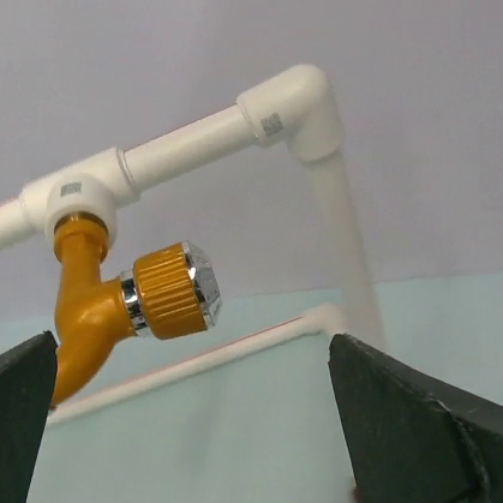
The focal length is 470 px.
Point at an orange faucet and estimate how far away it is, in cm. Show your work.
Pixel: (168, 297)
Opposite edges: (55, 309), (217, 311)
Size in pixels = √((217 − 55)² + (311 − 309)²) = 162 px
Physical size ≈ 7.3 cm
Distance from the camera = focal length × physical size / size in pixels = 470 × 7.3 / 162 = 21.2 cm
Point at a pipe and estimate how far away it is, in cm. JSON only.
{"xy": [325, 318], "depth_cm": 62.1}
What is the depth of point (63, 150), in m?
0.643
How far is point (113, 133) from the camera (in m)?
0.607
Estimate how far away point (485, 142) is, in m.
0.503
